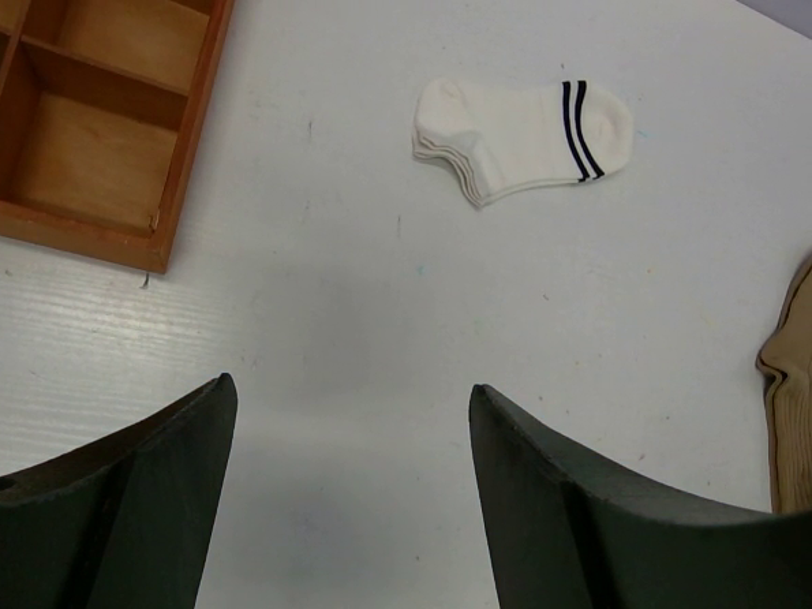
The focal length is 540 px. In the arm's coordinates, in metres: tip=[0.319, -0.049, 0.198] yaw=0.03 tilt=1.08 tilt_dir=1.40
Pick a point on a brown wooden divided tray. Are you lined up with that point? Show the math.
Brown wooden divided tray: pixel (92, 89)
Spot straight below the gripper: (257, 407)
Offset right in the picture: about -0.103 m
Offset up in the picture: about 0.172 m
Picture right, in the arm's axes = (cos(yaw), sin(yaw)) = (cos(0.03), sin(0.03)) = (1.000, 0.030)
Picture up, in the arm's axes = (-sin(yaw), cos(yaw)) = (-0.030, 1.000)
Move = offset right * picture right + offset up * picture up = -0.103 * (1.000, 0.030) + 0.172 * (-0.030, 1.000) = (-0.108, 0.169) m
New position = tip + move = (0.319, -0.049) + (-0.108, 0.169) = (0.211, 0.120) m
Length of the move = sqrt((-0.108)^2 + 0.169^2) = 0.201 m
Lined up (within 0.02 m)? 0.201 >= 0.02, so no
